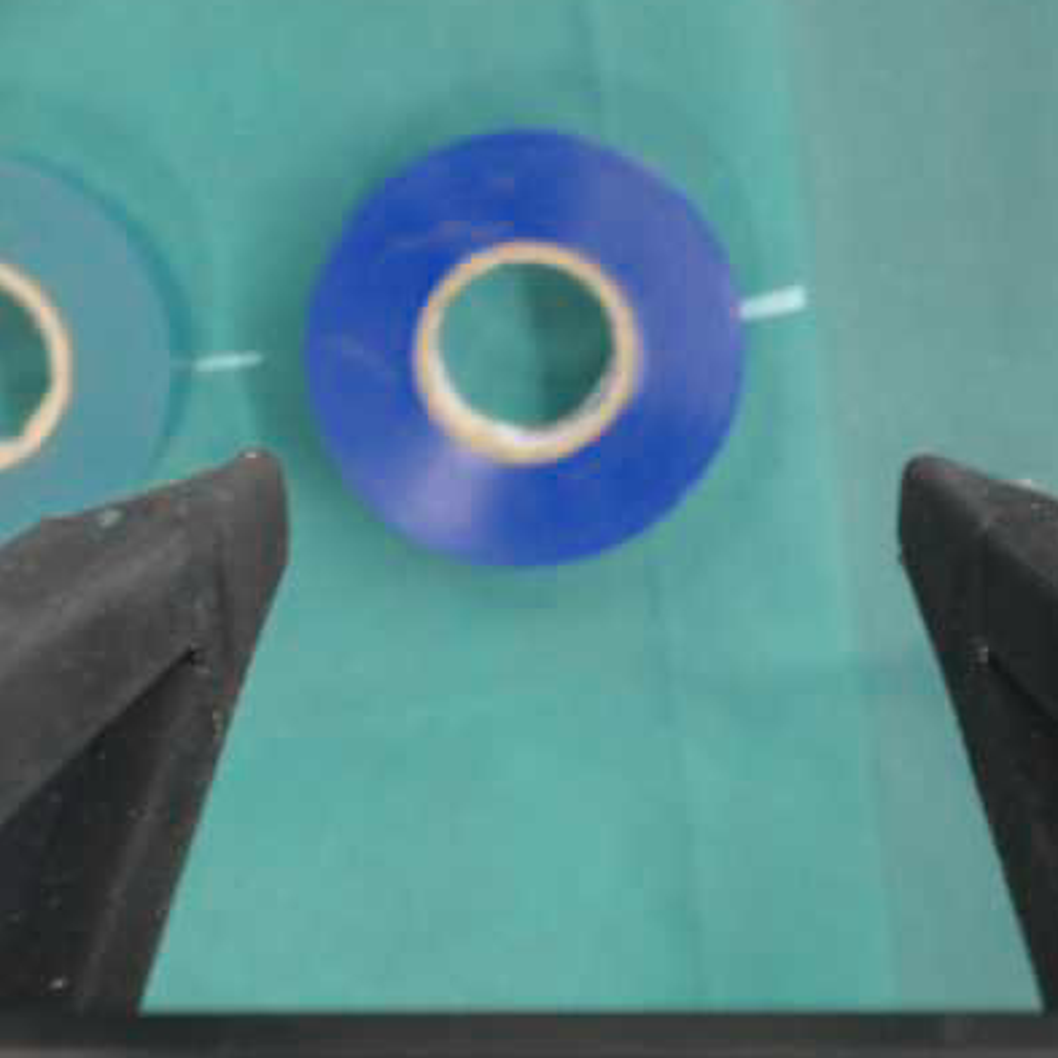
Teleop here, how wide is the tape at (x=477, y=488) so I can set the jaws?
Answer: 0.075 m.
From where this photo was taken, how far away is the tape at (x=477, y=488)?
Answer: 0.300 m.
